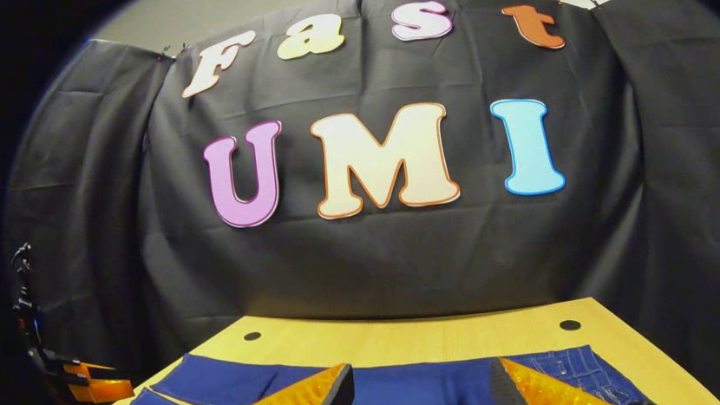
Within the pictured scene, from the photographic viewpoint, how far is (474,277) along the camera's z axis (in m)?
0.582

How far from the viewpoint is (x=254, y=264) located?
0.707 m

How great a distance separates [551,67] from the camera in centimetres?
55.6

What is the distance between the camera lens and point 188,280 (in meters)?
0.762

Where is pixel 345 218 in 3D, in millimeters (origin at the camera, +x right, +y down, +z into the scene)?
(-34, 40, 650)

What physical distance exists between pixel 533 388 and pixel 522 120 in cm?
66.7

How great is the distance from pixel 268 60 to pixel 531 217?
901 millimetres

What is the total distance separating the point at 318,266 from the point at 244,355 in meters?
0.311

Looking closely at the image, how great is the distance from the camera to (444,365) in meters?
0.391

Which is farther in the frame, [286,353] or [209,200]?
[209,200]

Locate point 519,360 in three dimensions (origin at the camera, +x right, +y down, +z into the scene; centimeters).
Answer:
(26.7, 30.7, 34.8)

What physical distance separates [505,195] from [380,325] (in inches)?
18.05

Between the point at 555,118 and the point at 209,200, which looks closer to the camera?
the point at 555,118

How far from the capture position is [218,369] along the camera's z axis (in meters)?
0.437

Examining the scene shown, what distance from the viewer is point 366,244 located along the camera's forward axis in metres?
0.638

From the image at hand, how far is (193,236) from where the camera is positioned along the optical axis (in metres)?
0.753
